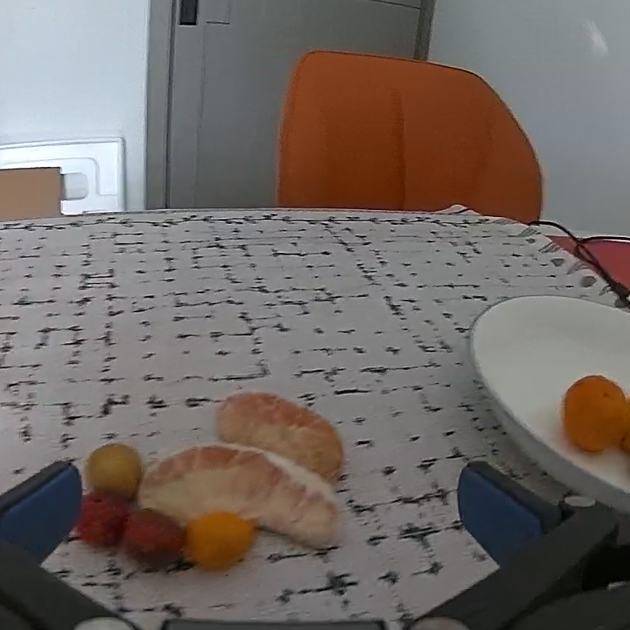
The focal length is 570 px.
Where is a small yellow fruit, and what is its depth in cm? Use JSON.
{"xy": [114, 468], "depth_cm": 23.5}
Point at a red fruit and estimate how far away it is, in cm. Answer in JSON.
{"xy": [152, 541], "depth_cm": 20.5}
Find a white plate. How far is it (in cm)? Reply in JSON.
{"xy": [532, 346], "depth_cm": 35.0}
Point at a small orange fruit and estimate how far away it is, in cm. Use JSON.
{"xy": [592, 408], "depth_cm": 27.1}
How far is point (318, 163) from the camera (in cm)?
75.4
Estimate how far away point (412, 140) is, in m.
0.86
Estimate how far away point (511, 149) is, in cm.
85.6
